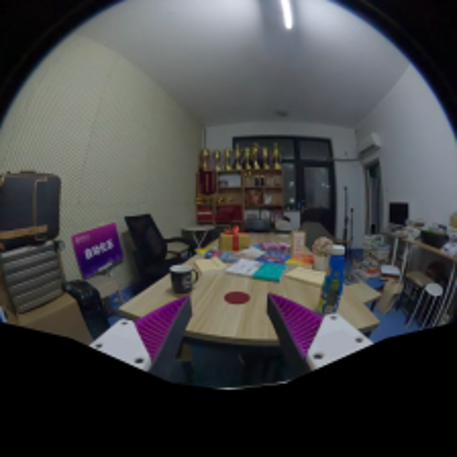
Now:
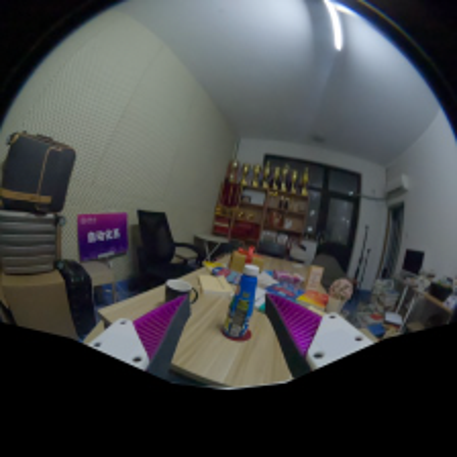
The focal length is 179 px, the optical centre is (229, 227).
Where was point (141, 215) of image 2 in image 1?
[129, 221]
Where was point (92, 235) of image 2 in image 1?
[89, 251]
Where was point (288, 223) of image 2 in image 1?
[268, 198]
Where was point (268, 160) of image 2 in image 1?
[236, 142]
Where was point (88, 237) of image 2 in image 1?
[86, 254]
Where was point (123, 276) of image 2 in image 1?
[125, 282]
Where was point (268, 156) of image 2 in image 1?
[236, 138]
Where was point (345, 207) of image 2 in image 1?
[323, 172]
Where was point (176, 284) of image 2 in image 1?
[179, 268]
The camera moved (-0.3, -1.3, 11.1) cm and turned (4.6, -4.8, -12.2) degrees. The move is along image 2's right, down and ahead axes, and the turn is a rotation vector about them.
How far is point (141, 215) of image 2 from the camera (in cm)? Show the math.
In image 1: (129, 221)
Lens distortion: too large to triangulate
Depth ≈ 160.6 cm
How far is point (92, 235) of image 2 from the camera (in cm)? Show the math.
In image 1: (89, 251)
Lens distortion: too large to triangulate
Depth ≈ 124.6 cm
